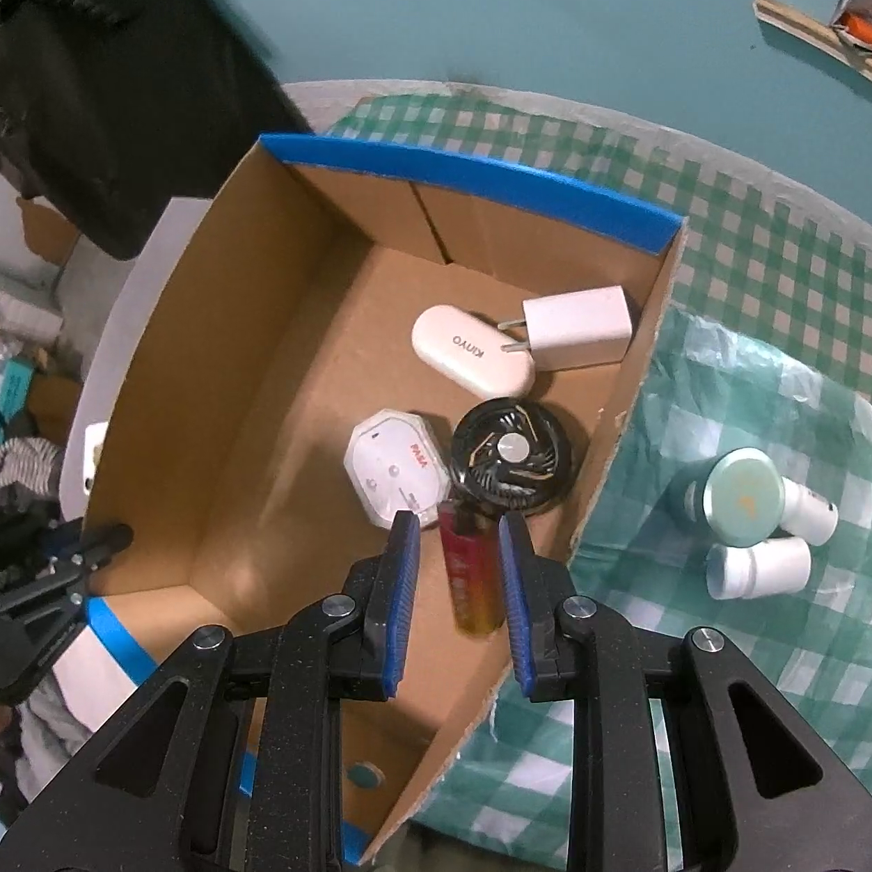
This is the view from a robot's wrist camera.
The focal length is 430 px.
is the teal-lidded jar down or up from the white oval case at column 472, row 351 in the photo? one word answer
down
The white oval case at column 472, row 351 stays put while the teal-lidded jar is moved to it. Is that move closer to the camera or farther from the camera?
farther
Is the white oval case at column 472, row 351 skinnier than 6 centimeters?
Yes.
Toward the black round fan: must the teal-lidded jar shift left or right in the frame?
left
